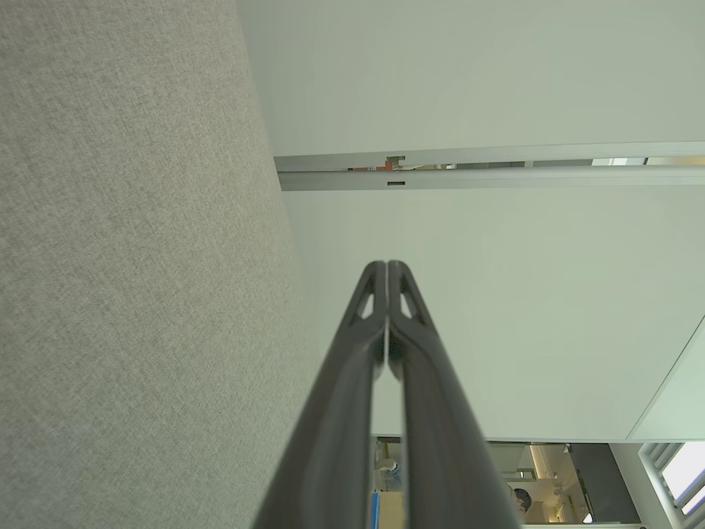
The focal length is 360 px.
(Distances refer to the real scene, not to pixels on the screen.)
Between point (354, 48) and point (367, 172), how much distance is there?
8.36 inches

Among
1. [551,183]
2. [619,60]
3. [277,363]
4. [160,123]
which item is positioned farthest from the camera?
[551,183]

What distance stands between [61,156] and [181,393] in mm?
144

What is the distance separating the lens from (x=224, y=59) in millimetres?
277

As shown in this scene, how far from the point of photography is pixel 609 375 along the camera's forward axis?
0.919 m

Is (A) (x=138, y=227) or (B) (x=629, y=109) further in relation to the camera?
(B) (x=629, y=109)

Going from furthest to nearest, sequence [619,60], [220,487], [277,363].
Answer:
[619,60] → [277,363] → [220,487]

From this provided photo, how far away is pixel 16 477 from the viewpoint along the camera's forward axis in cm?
13.6

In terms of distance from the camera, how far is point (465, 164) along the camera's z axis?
669mm

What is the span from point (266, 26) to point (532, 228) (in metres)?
0.610

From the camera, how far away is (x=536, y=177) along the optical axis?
2.129ft

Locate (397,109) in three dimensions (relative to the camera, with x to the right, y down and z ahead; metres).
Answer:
(0.080, -0.273, 0.613)

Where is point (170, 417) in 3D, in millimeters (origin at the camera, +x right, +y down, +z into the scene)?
(-106, 89, 215)

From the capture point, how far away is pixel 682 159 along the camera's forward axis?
1.955 ft

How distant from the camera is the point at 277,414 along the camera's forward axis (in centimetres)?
37.0

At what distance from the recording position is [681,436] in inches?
40.37

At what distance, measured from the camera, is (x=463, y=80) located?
57.3 centimetres

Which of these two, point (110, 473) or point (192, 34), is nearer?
point (110, 473)

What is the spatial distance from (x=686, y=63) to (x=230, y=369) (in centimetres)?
78.3

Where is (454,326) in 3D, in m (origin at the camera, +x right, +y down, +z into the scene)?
(0.258, 0.155, 0.884)

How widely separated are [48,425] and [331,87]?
597 mm

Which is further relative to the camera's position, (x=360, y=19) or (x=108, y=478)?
(x=360, y=19)

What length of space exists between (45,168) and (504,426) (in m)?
1.248
